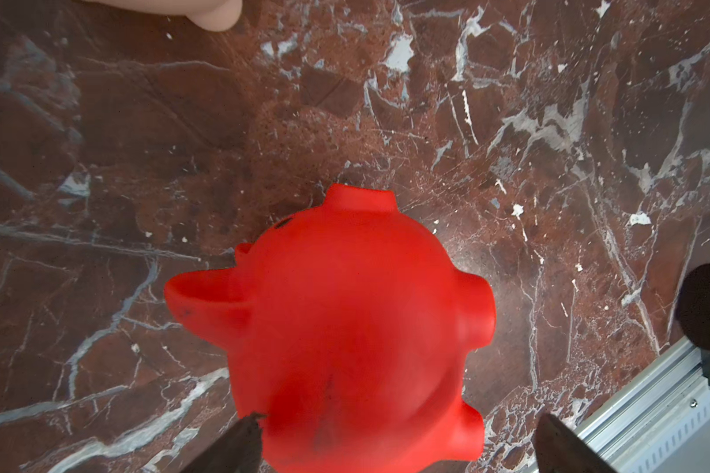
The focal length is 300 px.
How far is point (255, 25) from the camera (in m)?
0.147
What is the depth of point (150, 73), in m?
0.138
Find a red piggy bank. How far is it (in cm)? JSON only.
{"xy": [346, 318], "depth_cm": 8.9}
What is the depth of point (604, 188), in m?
0.241
